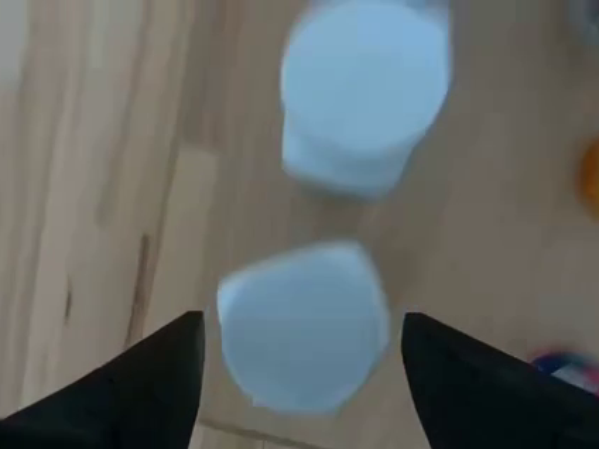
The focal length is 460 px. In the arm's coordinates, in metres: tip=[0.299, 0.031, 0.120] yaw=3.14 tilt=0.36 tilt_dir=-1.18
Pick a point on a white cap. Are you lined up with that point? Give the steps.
White cap: at (366, 78)
Where the gripper would land: (312, 336)
Gap right in the image ≈ 0.013 m
Gap up in the image ≈ 0.061 m
Image right, in the arm's axes = (cos(yaw), sin(yaw)) = (cos(3.14), sin(3.14)) = (-1.000, 0.002)
Image up, in the arm's axes = (-sin(yaw), cos(yaw)) = (-0.002, -1.000)
Move = gap right × image right + gap up × image up = 0.013 × (-1.000, 0.002) + 0.061 × (-0.002, -1.000) = (-0.013, -0.061) m
New position = tip + move = (0.299, 0.031) + (-0.013, -0.061) = (0.286, -0.030) m
Length of the move = √((-0.013)² + (-0.061)²) = 0.062 m
Lined up (within 0.02 m)? 0.062 ≥ 0.02, so no
